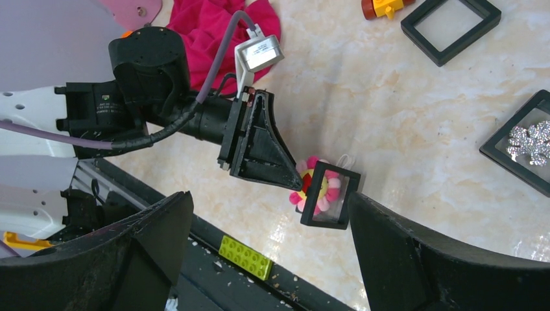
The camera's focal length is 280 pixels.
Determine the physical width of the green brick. ~0.032 m
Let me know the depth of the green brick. ~0.432 m
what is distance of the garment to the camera ~0.474 m
